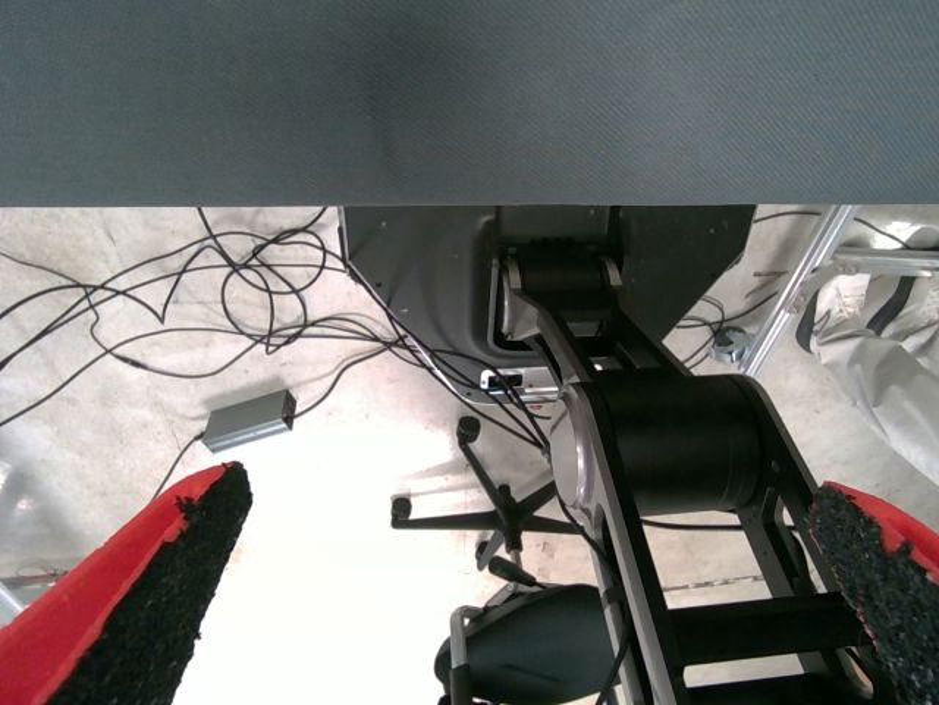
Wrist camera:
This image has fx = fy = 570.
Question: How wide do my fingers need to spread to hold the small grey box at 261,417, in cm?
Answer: 9.5 cm.

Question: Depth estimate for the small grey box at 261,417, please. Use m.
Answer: 1.319 m.

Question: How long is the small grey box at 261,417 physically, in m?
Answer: 0.223 m.

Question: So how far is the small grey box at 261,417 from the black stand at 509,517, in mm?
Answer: 712 mm.

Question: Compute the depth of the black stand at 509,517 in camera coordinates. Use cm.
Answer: 158.1 cm.

